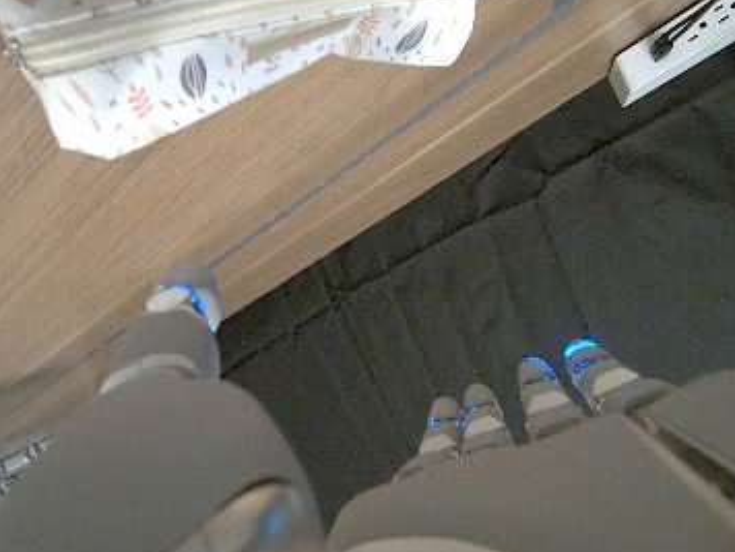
what is distance of point (329, 75) to the camera
Answer in centimetres. A rough figure will do. Use a full sentence.
=> The range from the camera to point (329, 75) is 32 cm.
Depth estimate for point (409, 98), please. Answer in centimetres. A rough figure will do. Use a full sentence.
=> Looking through the camera, point (409, 98) is about 41 cm away.
the depth at point (281, 389)? Answer in centimetres. A rough figure will do. Use a full sentence.
=> From where the picture was taken, point (281, 389) is about 97 cm away.
How far from the camera would you say point (306, 340) is? Answer in centimetres. A rough figure will do. Use a full sentence.
=> Point (306, 340) has a depth from the camera of 93 cm.
